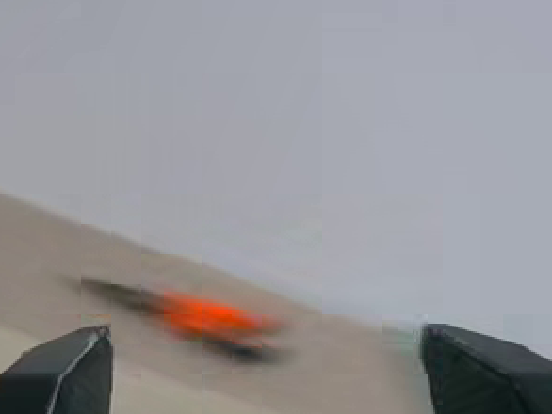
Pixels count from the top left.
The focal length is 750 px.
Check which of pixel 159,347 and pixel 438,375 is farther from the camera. pixel 159,347
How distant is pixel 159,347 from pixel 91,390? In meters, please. 0.424
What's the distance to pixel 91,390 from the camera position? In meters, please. 0.083
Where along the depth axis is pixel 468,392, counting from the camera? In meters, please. 0.086
